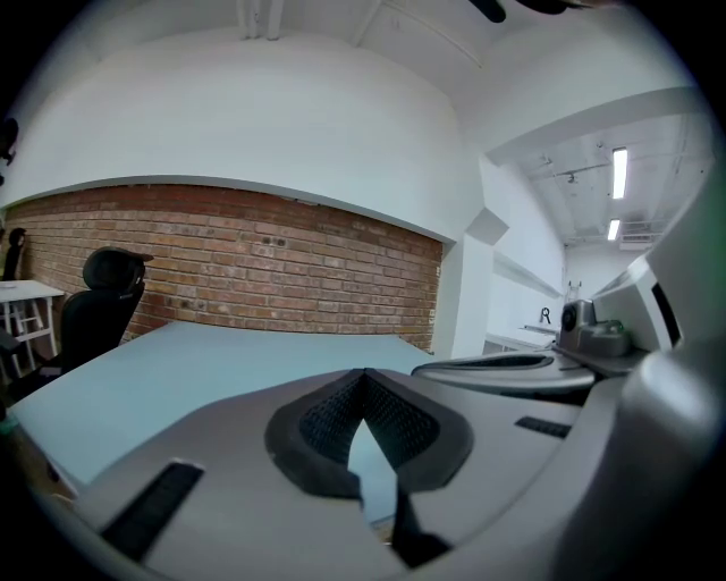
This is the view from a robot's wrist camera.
Input: Straight-line distance, the spot at x=300, y=209 to the spot at x=246, y=211?
a) 0.704 m b) 0.261 m c) 0.159 m d) 0.429 m
Output: b)
Input: Guess how far the spot at x=300, y=209 is from the lens.
a) 0.784 m b) 0.379 m
Output: a)
Input: How far does the camera sit from the spot at x=479, y=169?
a) 1.898 m b) 0.893 m c) 1.302 m
Output: b)
Input: Compare the depth of the spot at x=407, y=323 and the spot at x=389, y=339. Which is farther?
a) the spot at x=407, y=323 b) the spot at x=389, y=339
Output: a)
